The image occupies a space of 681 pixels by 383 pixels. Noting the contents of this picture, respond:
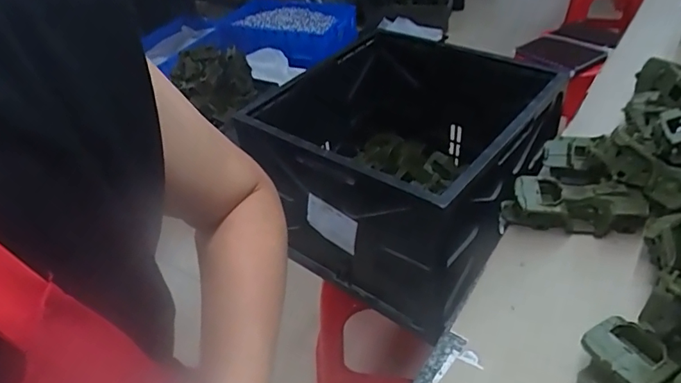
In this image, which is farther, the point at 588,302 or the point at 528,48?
the point at 528,48

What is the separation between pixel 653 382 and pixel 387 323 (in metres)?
0.586

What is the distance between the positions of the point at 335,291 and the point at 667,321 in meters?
0.646

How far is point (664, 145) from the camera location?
0.679 m

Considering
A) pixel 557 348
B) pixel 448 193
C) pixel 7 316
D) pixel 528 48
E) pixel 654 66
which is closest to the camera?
pixel 7 316

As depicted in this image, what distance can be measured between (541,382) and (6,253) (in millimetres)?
540

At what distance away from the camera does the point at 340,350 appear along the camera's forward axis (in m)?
1.172

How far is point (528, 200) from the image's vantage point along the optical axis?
70.8 centimetres

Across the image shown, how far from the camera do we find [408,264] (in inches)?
31.36

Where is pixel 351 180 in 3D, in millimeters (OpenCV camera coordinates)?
(17, -16, 757)

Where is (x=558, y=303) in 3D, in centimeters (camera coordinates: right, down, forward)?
(27.0, 14.0, 61.9)

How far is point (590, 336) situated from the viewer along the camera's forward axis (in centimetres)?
53.8

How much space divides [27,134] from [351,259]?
73.9cm

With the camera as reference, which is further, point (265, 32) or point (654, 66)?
point (265, 32)

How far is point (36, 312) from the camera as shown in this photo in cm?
18.2

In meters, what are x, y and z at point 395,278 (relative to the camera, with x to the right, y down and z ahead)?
(0.094, 0.146, 0.842)

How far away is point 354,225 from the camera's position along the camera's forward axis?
0.818m

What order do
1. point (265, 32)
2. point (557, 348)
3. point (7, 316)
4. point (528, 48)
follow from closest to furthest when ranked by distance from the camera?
point (7, 316), point (557, 348), point (528, 48), point (265, 32)

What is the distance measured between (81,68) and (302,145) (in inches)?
23.17

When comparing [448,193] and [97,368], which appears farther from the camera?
[448,193]

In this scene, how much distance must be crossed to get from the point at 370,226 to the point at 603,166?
1.135 ft

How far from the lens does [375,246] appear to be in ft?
2.681

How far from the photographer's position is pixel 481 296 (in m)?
0.645
